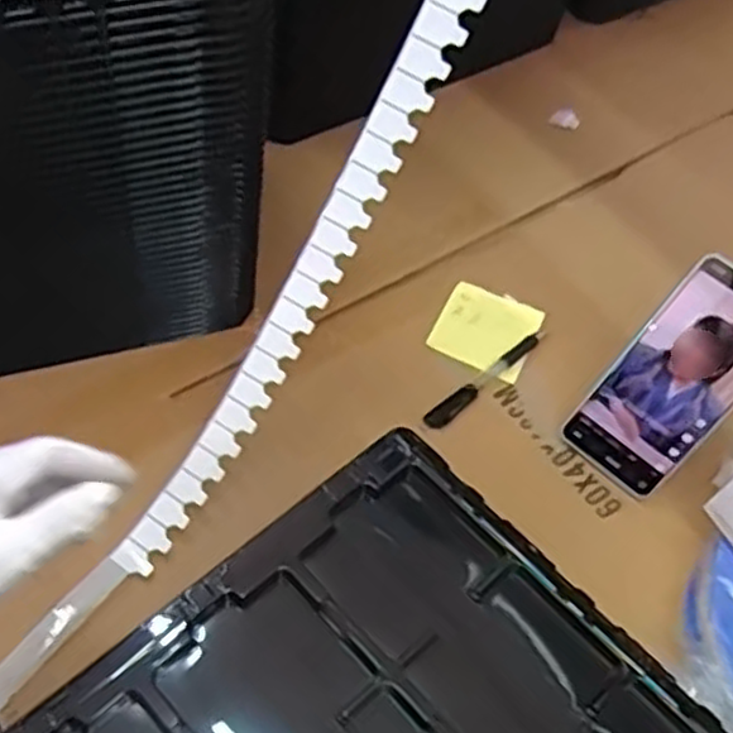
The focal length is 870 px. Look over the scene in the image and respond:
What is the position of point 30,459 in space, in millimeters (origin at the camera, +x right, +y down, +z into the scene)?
(-156, 43, 384)

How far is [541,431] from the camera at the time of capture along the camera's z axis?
2.228ft

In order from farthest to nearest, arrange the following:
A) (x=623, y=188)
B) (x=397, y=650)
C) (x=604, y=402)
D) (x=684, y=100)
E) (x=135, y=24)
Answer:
(x=684, y=100)
(x=623, y=188)
(x=604, y=402)
(x=397, y=650)
(x=135, y=24)

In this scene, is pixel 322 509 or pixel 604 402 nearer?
pixel 322 509

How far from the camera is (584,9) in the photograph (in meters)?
0.95

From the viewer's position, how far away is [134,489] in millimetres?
604

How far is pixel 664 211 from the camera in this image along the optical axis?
0.81 meters

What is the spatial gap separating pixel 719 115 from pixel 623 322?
0.967 ft

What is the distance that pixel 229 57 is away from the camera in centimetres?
47.8

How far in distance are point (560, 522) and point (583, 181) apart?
33.5cm

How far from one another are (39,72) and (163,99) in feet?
0.23

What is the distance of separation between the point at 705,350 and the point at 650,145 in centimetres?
31.0

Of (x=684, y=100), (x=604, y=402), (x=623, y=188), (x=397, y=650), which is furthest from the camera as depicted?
(x=684, y=100)

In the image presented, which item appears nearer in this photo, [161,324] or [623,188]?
[161,324]

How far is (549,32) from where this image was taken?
3.004 ft

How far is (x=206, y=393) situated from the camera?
0.64 metres

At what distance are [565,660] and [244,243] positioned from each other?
342mm

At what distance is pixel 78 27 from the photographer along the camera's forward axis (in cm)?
42.3

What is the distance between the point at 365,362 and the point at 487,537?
0.646ft

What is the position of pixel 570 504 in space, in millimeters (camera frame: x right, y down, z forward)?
(142, 100, 653)

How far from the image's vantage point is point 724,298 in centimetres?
61.5

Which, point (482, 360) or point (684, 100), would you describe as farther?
point (684, 100)

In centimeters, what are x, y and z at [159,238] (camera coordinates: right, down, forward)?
(-15.8, -9.7, 64.6)
